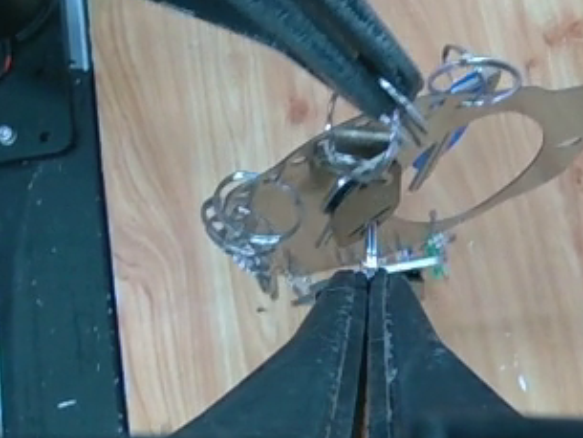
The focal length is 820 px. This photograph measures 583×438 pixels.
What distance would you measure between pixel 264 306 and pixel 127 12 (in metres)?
0.197

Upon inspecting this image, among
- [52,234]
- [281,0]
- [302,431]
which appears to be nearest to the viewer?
[302,431]

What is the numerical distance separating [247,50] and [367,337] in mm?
397

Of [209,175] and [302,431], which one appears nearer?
[302,431]

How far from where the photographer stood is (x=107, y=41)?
0.497 metres

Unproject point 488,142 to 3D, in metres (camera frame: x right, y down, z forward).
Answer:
(0.115, -0.044, 0.467)

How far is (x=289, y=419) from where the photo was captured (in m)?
0.084

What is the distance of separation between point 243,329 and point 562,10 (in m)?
0.268

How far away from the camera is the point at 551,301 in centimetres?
44.4

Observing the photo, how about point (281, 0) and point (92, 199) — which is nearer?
point (281, 0)

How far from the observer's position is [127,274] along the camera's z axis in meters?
0.464

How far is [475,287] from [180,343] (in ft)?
0.537

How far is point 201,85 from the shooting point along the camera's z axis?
48.7cm

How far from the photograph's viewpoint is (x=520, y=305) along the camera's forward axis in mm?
445

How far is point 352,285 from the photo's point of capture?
5.43 inches

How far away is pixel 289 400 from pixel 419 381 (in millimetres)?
15

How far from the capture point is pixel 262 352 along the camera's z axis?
44.9 cm

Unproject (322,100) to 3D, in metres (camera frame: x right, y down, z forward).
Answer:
(0.019, -0.069, 0.479)

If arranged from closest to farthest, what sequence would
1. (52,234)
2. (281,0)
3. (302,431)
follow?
(302,431) → (281,0) → (52,234)

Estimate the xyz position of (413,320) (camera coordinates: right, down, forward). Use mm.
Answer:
(18, 15, 118)

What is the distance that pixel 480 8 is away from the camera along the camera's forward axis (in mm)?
486

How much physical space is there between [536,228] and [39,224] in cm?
27.8

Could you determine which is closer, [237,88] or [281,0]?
[281,0]
